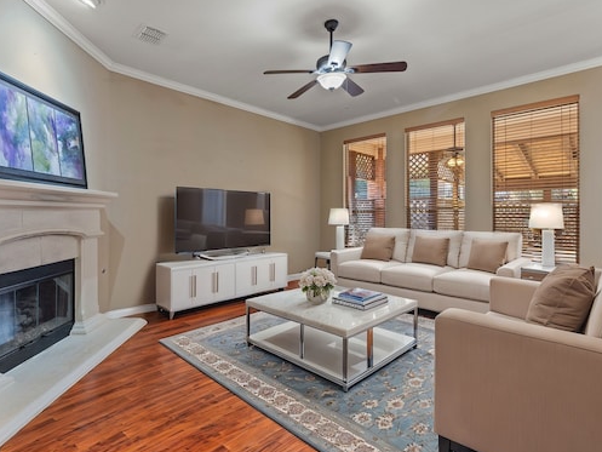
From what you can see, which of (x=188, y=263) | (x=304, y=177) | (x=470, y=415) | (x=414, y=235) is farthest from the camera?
(x=304, y=177)

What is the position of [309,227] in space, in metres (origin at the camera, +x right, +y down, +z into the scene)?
(0.13, 0.01, 6.20)

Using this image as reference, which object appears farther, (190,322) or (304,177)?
(304,177)

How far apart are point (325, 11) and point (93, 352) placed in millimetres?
3280

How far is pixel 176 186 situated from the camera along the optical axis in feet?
13.7

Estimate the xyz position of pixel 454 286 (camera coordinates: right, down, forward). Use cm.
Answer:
(159, 63, 370)

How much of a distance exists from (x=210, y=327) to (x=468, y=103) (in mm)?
4318

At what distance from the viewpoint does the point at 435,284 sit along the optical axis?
3.86 metres

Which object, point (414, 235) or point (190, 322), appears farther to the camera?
point (414, 235)

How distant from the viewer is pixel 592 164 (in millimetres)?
3853

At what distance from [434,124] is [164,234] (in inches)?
158

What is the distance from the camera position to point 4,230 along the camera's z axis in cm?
208

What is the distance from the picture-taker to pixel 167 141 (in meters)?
4.06

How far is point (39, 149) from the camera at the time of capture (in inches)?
96.7

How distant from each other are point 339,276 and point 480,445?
3.19 metres

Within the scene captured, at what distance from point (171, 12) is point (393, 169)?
12.5 feet

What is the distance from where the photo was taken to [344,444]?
180 cm

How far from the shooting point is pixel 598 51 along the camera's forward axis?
3.56 meters

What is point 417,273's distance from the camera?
13.2ft

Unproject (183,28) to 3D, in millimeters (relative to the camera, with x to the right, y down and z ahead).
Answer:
(-1036, -1731, 2831)

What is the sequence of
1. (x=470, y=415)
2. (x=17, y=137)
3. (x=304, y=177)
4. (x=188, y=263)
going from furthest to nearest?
(x=304, y=177) > (x=188, y=263) > (x=17, y=137) > (x=470, y=415)

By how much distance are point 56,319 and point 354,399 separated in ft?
8.41

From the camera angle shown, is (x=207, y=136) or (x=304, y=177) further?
(x=304, y=177)
